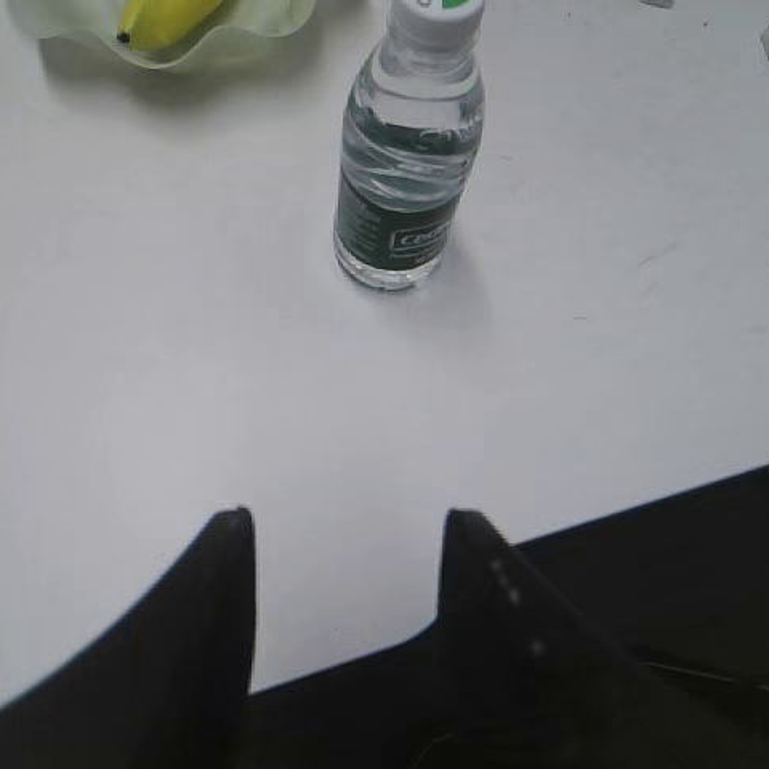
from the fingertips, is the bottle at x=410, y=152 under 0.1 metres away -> no
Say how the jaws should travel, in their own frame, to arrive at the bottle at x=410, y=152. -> 0.028 metres to the right, 0.038 metres up, 0.222 metres forward
